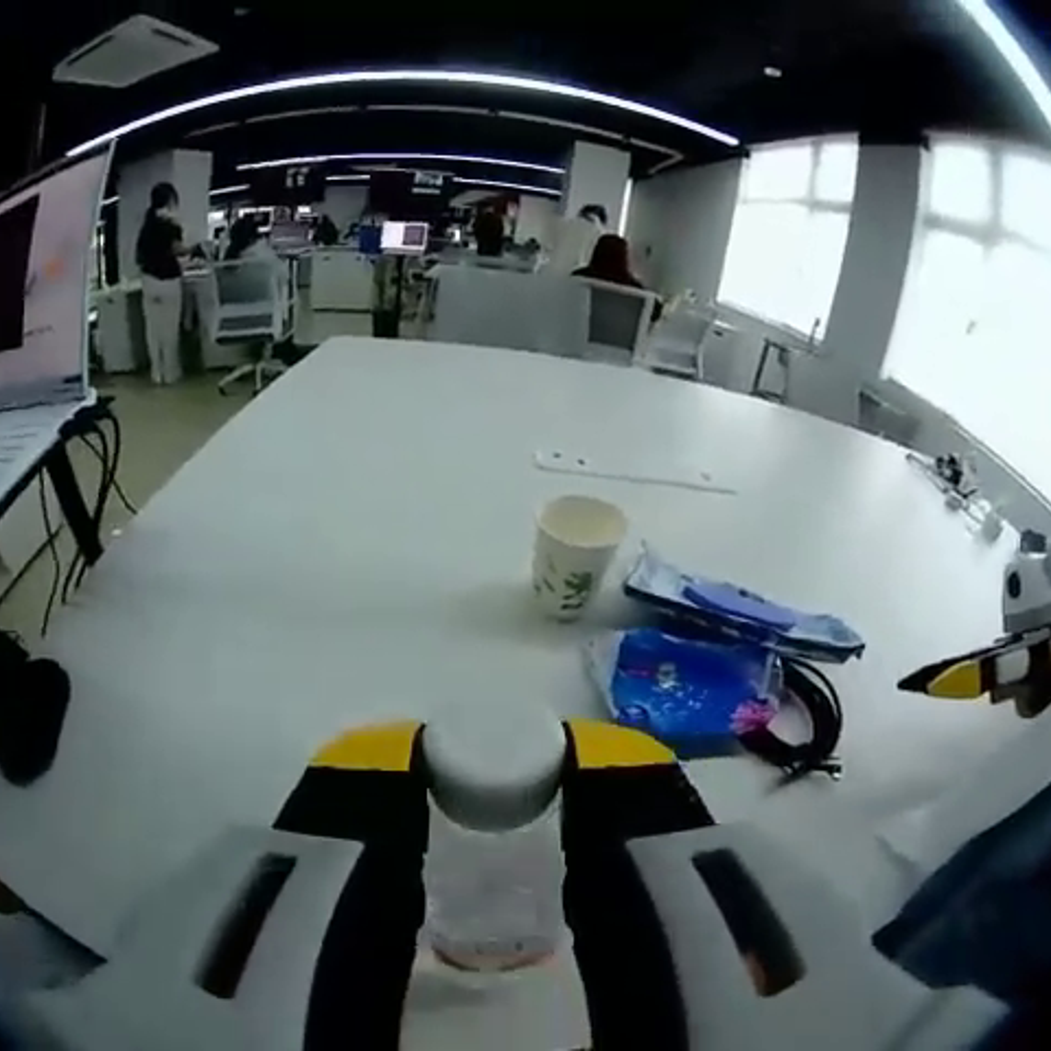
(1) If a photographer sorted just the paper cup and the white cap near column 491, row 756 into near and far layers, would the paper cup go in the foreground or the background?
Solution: The background.
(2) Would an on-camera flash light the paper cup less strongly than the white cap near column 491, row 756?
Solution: Yes.
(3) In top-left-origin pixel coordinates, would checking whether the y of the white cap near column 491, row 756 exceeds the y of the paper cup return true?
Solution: Yes.
